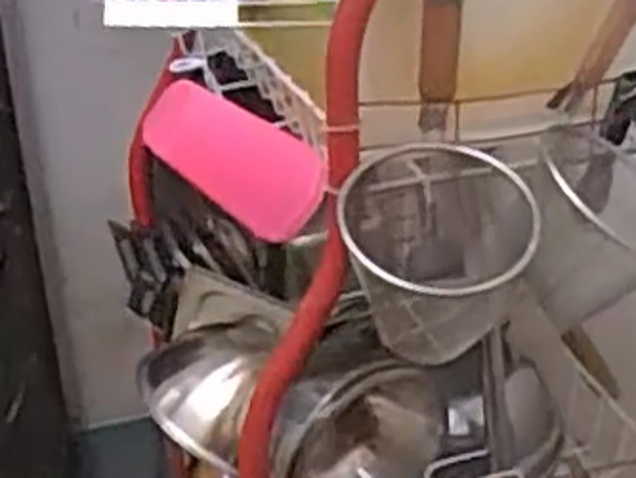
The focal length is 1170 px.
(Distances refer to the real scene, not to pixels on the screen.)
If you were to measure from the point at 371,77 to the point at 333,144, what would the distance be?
0.06 m

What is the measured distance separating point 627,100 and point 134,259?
0.77 metres

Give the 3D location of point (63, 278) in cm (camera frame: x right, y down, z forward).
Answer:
(-33.4, 5.1, 158.9)

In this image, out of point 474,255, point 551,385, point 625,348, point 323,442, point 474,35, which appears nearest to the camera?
point 474,35

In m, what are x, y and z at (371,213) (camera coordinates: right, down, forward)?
(0.041, -0.020, 0.889)

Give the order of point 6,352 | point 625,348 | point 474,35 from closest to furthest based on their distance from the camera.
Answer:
1. point 474,35
2. point 625,348
3. point 6,352

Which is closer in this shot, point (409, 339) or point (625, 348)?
point (409, 339)

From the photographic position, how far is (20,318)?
1.68 meters

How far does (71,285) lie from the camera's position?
156.5 centimetres

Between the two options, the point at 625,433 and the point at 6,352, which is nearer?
the point at 625,433

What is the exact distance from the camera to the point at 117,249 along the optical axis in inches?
59.12

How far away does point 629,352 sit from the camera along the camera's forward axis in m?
1.46

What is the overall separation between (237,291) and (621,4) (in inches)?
26.87

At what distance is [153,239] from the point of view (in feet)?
4.88

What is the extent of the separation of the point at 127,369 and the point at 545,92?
873mm

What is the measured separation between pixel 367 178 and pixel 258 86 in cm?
35.6

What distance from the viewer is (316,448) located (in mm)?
1046

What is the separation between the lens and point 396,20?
2.609 ft

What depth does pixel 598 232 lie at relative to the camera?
82.3 cm

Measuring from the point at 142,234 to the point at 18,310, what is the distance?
0.28m

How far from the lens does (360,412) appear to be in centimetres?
103.9

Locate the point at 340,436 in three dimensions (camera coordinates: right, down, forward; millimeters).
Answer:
(21, 175, 1049)

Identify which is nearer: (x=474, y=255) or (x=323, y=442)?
(x=474, y=255)
